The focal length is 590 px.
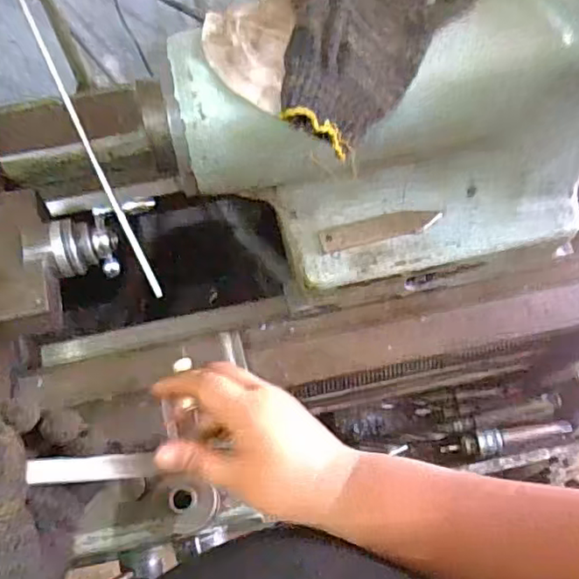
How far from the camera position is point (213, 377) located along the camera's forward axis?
0.389 metres

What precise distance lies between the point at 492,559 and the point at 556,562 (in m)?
0.033

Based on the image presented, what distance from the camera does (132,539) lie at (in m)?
0.569

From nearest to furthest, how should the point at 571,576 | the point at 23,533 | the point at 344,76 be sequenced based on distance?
1. the point at 571,576
2. the point at 23,533
3. the point at 344,76

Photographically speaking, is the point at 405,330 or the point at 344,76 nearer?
the point at 344,76

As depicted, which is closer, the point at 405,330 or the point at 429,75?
the point at 429,75

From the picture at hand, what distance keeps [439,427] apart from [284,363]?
384mm

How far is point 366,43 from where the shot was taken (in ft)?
1.667

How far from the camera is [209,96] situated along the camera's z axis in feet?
1.641

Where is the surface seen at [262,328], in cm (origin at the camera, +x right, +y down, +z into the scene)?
(-3.3, 5.0, 70.4)

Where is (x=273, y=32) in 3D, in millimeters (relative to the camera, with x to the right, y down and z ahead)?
(-14, -199, 502)

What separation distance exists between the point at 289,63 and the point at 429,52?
118 mm

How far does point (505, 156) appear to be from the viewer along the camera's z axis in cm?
64.1

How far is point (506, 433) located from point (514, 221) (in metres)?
0.418

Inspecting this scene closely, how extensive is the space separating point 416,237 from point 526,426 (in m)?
0.464

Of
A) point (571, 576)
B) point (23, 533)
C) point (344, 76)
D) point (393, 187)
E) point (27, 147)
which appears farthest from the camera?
point (27, 147)

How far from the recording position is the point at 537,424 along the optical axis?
0.938 m

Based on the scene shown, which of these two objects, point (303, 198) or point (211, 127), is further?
point (303, 198)

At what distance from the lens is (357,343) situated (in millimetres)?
686

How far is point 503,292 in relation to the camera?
0.718 meters

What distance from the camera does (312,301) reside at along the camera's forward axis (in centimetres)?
69.1

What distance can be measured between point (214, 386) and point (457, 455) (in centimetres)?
66.7

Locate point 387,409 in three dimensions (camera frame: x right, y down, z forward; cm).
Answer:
(16.5, 20.7, 97.9)
